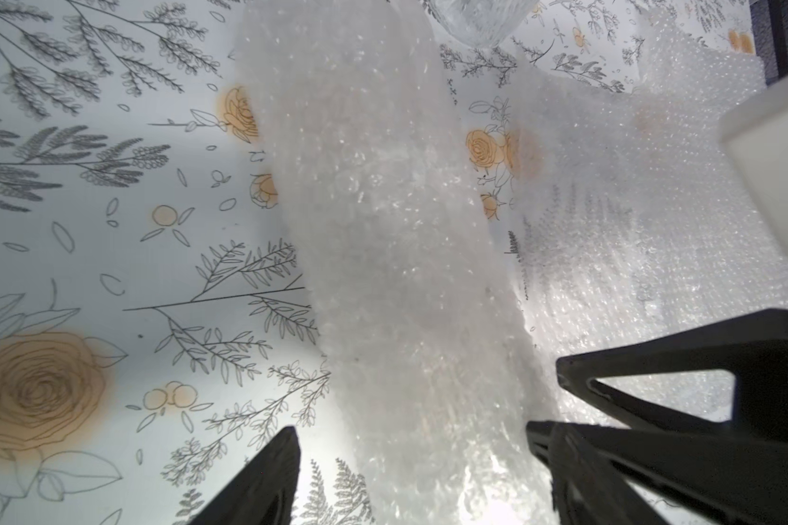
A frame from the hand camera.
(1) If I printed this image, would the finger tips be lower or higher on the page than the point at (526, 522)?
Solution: In the image, the finger tips appear higher than the point at (526, 522).
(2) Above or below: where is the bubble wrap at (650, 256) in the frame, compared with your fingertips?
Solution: The bubble wrap at (650, 256) appears above the fingertips in the frame.
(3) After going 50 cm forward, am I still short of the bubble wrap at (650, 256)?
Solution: No
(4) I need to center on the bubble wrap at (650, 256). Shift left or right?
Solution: The answer is right.
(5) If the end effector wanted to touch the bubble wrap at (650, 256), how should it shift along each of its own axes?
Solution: Move 21.5 cm right, 4.5 cm down and 20.3 cm forward.
